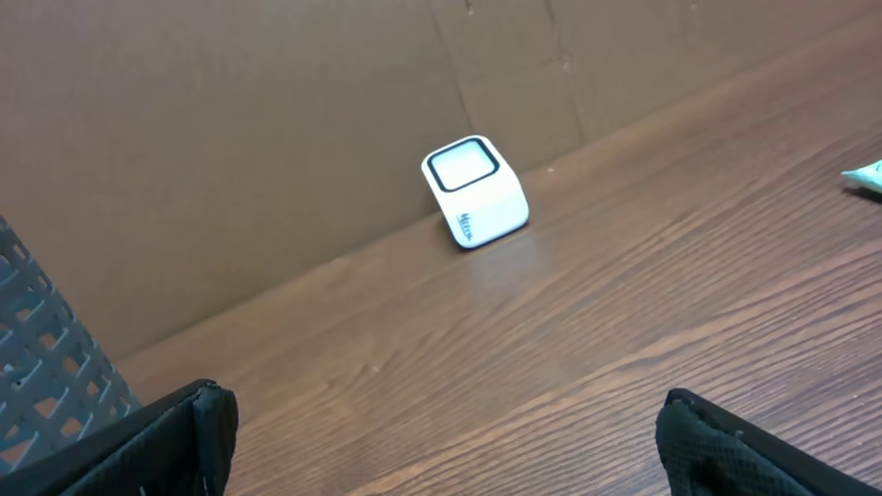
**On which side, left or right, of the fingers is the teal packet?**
Right

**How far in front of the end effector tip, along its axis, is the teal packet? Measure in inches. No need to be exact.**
10 inches

